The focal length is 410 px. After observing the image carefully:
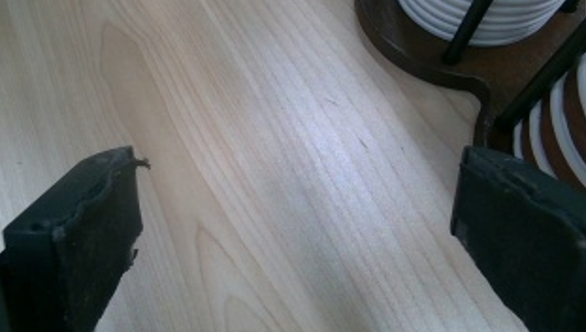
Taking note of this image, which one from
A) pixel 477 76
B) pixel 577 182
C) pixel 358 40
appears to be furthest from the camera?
pixel 358 40

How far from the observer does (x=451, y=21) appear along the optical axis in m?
0.179

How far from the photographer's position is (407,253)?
16.6 centimetres

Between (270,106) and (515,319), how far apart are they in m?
0.129

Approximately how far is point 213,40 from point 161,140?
0.198 ft

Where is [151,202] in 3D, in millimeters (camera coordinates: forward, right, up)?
(174, -61, -16)

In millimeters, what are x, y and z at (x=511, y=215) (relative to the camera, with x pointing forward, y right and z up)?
(81, 41, -9)

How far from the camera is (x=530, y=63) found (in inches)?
7.28

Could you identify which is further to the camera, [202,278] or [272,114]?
[272,114]

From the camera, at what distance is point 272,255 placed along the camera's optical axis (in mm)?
166

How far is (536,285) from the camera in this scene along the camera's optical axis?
7.5 centimetres

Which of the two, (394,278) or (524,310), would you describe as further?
(394,278)

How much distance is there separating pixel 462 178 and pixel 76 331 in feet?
0.275

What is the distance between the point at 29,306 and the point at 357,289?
120mm

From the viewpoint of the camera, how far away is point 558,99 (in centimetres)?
13.8

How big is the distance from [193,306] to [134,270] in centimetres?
2.8

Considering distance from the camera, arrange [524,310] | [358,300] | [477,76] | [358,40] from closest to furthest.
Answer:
[524,310], [358,300], [477,76], [358,40]

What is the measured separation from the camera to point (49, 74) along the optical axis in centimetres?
19.9

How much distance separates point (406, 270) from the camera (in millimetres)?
164

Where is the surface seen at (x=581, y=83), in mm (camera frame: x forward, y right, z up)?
(127, 85, 25)

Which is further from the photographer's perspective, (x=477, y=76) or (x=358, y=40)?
(x=358, y=40)

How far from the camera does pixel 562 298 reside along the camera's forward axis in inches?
2.73

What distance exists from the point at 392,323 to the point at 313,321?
1.15 inches
